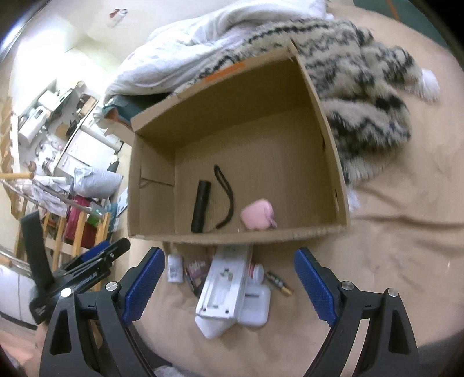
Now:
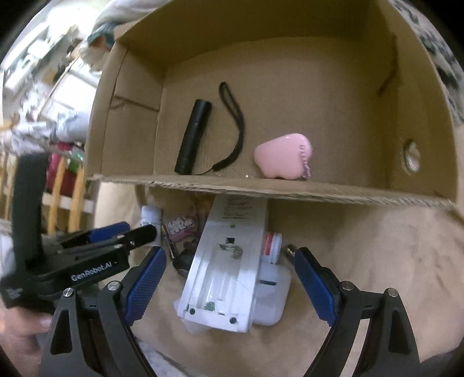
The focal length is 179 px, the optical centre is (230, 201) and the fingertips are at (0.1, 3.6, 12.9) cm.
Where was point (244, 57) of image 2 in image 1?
[228, 141]
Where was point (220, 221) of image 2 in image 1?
[220, 260]
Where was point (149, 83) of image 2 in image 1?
[164, 164]
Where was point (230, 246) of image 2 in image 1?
[226, 273]
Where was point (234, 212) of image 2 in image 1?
[228, 254]
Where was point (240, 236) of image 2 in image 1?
[232, 266]
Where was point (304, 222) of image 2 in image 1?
[276, 256]
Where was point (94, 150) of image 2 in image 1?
[133, 218]
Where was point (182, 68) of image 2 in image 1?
[186, 151]
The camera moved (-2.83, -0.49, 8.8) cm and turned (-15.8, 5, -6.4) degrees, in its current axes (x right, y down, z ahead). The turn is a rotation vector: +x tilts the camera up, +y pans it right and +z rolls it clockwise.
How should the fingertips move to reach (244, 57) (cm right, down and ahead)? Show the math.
In image 1: (228, 141)
Lens distortion: too large to triangulate
Depth: about 15.8 cm
Right of the camera: about 1.5 cm
Down from the camera: about -16.7 cm
From the fingertips = (right, down, depth) - fingertips = (1.5, -16.7, 15.8) - (0.1, 3.6, 12.9) = (1.4, -20.3, 2.9) cm
Between the fingers? no
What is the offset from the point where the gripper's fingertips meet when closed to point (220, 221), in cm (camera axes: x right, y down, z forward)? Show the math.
In image 1: (220, 260)
Lens distortion: small
Without the rotation = (220, 260) rotated by (15.8, -5, 6.4) degrees = (201, 207)
Parallax in x = 201 - 220 = -19 px
Pixels from centre = 201 - 230 = -29 px
Depth = (focal length * move right - pixels from centre * move ahead) / parallax = (179 * (-2.83) - (-29) * 8.8) / (-19) = (-506.57 - (-255.2)) / (-19) = -251.37 / (-19) = 13.2 cm
Right of the camera = (x - centre x) * depth / focal length = (220 - 230) * 13.2 / 179 = -0.7 cm
Down from the camera = (y - centre y) * depth / focal length = (221 - 201) * 13.2 / 179 = 1.5 cm
From the fingertips = (right, down, depth) - fingertips = (-0.7, 1.5, 13.2) - (0.1, 3.6, 12.9) = (-0.8, -2.1, 0.3) cm
Between the fingers? no
